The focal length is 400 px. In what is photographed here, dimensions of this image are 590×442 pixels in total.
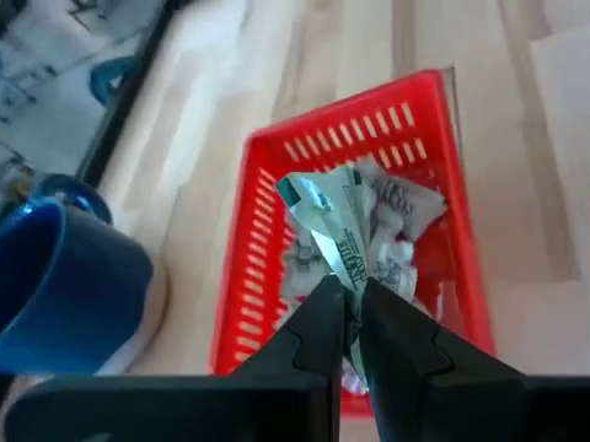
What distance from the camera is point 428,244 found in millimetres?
203

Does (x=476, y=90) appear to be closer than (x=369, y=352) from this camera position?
No

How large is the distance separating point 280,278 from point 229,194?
11.4cm

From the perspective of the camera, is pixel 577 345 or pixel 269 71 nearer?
pixel 577 345

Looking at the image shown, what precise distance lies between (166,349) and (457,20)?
30.2 centimetres

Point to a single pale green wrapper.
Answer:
(336, 233)

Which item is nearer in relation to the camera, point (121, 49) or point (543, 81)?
point (543, 81)

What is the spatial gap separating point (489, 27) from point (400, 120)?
11.6cm

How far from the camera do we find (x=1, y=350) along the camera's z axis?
0.700 feet

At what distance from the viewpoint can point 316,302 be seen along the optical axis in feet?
0.285

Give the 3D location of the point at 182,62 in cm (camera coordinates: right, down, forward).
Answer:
(-12.9, -18.4, 46.7)

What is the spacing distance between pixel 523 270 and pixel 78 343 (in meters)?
0.242

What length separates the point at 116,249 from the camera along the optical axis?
0.853 feet

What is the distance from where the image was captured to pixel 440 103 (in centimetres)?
17.2

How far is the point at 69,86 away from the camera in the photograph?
10.756 feet

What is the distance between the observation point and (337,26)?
1.133ft

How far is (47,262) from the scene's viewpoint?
11.42 inches

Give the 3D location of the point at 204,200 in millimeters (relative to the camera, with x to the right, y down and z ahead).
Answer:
(-71, -16, 321)
